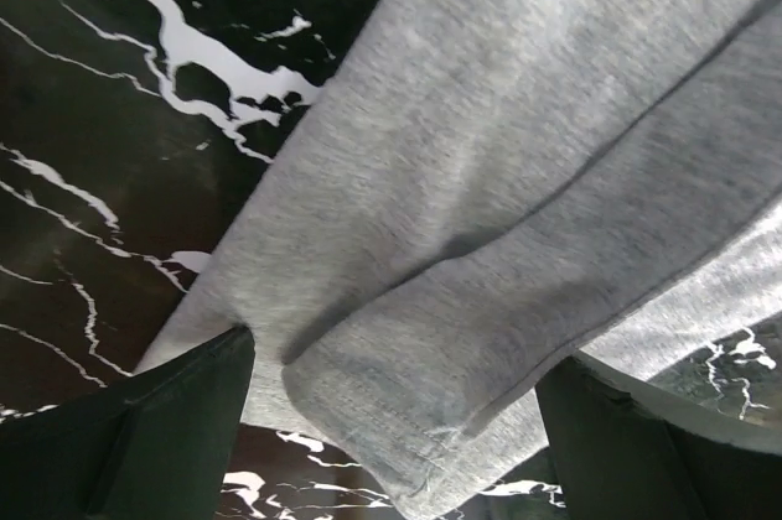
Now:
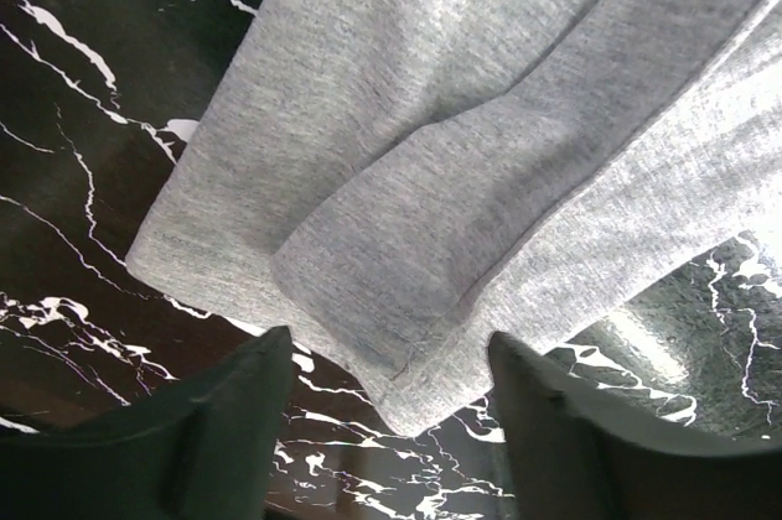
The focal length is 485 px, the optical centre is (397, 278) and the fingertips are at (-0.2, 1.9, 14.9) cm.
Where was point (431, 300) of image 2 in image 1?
[447, 415]
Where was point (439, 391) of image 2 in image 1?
[454, 485]
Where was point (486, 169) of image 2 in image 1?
[503, 303]
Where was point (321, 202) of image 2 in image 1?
[335, 324]
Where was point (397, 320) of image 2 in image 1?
[414, 439]
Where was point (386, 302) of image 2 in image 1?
[403, 422]
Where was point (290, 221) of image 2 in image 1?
[302, 336]
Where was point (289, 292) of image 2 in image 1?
[304, 412]
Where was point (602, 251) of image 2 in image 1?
[610, 350]
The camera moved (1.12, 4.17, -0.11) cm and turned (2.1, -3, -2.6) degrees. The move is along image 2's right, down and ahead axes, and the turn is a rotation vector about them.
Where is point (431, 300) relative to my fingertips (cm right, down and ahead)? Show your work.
Same point in image 1: (447, 415)
Lens distortion: small
With the camera's turn undone = (447, 415) rotated by (-2.1, 3, 2.6) degrees = (467, 438)
Shift in y = 438 − 300 = 138 px
Pixels from centre = 438 − 278 = 160 px
Depth = (focal length × move down − pixels from centre × move ahead) ÷ shift = (485 × 4.17 − 160 × (-0.11)) ÷ 138 = (2022.45 − (-17.6)) ÷ 138 = 2040.05 ÷ 138 = 14.8 cm
Right of the camera = (x − centre x) × depth ÷ focal length = (431 − 397) × 14.8 ÷ 485 = 1.0 cm
Down from the camera = (y − centre y) × depth ÷ focal length = (300 − 278) × 14.8 ÷ 485 = 0.7 cm
From the fingertips = (right, down, depth) − fingertips = (1.0, 0.7, 14.8) − (-0.2, 1.9, 14.9) = (1.2, -1.2, -0.1) cm
Between the fingers? maybe
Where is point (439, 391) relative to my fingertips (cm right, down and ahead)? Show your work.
Same point in image 1: (454, 485)
Lens distortion: small
With the camera's turn undone = (454, 485) rotated by (-2.1, 3, 2.6) degrees = (471, 511)
Shift in y = 511 − 391 = 120 px
Pixels from centre = 511 − 278 = 233 px
Depth = (focal length × move down − pixels from centre × move ahead) ÷ shift = (485 × 4.17 − 233 × (-0.11)) ÷ 120 = (2022.45 − (-25.63)) ÷ 120 = 2048.08 ÷ 120 = 17.1 cm
Right of the camera = (x − centre x) × depth ÷ focal length = (439 − 397) × 17.1 ÷ 485 = 1.5 cm
Down from the camera = (y − centre y) × depth ÷ focal length = (391 − 278) × 17.1 ÷ 485 = 4.0 cm
From the fingertips = (right, down, depth) − fingertips = (1.5, 4.0, 17.1) − (-0.2, 1.9, 14.9) = (1.7, 2.1, 2.2) cm
Between the fingers? no
